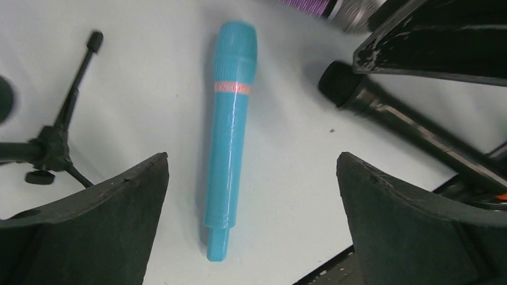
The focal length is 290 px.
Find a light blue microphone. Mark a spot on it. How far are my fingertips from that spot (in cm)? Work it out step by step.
Where the fingertips would meet: at (252, 161), depth ≈ 14.9 cm
Light blue microphone: at (236, 43), depth ≈ 27.4 cm
Forward = object depth - fingertip depth = 27.4 - 14.9 = 12.5 cm
Right of the fingertips ≈ -1.7 cm
Down from the fingertips ≈ -9.5 cm
Total distance = √(forward² + right² + down²) = √(12.5² + (-1.7)² + (-9.5)²) = 15.8 cm
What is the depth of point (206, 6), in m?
0.318
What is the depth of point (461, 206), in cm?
8.1
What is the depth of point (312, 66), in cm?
32.9
